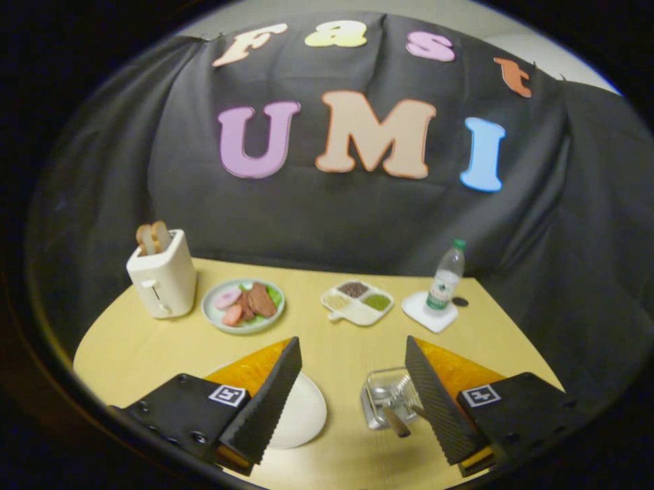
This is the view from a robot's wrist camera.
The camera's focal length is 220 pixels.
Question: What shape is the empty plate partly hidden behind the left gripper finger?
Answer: The empty plate is round.

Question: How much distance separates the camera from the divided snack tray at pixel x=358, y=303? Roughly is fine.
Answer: The image puts the divided snack tray at pixel x=358, y=303 at a depth of 56 cm.

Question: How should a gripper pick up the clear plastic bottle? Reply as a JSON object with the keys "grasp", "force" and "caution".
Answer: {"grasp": "around the middle of the body, from the side", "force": "gentle", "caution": "keep it upright and avoid squeezing the thin plastic"}

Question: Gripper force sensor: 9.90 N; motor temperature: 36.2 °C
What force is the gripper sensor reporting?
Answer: 9.90 N

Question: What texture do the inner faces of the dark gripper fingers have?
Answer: Fine ridges

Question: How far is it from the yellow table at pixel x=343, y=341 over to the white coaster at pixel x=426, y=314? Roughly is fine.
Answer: Going straight from the yellow table at pixel x=343, y=341 to the white coaster at pixel x=426, y=314 covers 23 cm.

